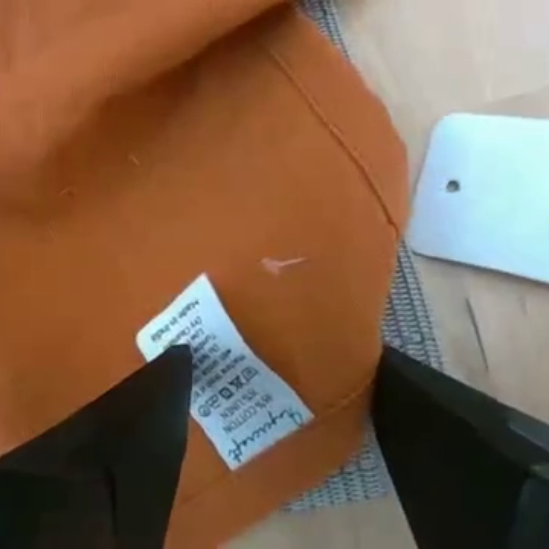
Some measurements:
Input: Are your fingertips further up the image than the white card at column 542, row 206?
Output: No.
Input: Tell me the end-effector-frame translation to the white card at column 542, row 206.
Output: Shift 0.06 m to the right, 0.03 m up and 0.01 m forward.
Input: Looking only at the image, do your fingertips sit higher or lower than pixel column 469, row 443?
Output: In the image, the fingertips appear higher than pixel column 469, row 443.
